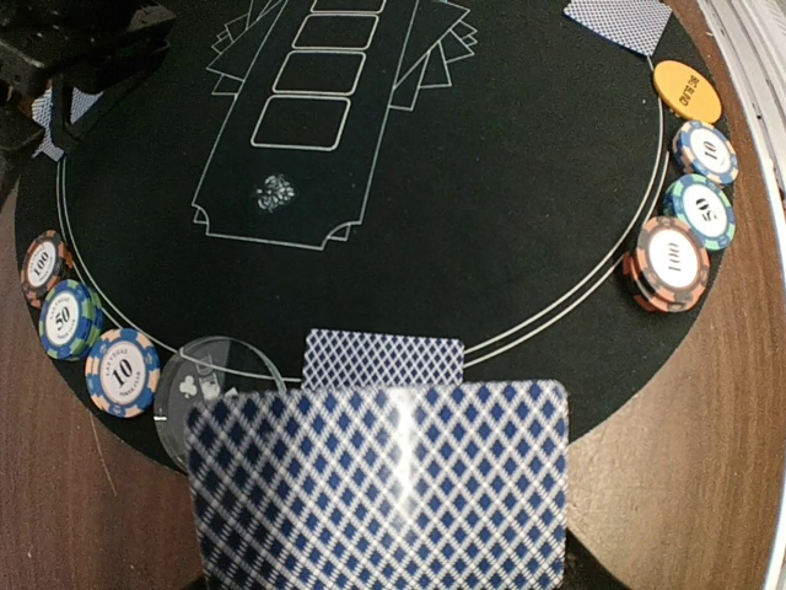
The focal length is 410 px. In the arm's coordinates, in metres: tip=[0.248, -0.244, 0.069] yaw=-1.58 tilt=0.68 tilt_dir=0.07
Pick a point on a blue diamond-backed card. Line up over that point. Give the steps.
Blue diamond-backed card: pixel (372, 486)
Where the gripper would land: (407, 521)
Gap right in the image ≈ -0.003 m
Gap up in the image ≈ 0.017 m
Image right, in the arm's axes = (cos(yaw), sin(yaw)) = (cos(-1.58), sin(-1.58)) = (-0.009, -1.000)
Image up, in the arm's axes = (-sin(yaw), cos(yaw)) = (1.000, -0.009)
Move = gap right * image right + gap up * image up = -0.003 * (-0.009, -1.000) + 0.017 * (1.000, -0.009) = (0.017, 0.003) m
New position = tip + move = (0.248, -0.244) + (0.017, 0.003) = (0.265, -0.241) m
Distance to move = sqrt(0.017^2 + 0.003^2) = 0.017 m
Lined up to begin with (within 0.02 m)? 0.017 < 0.02, so yes
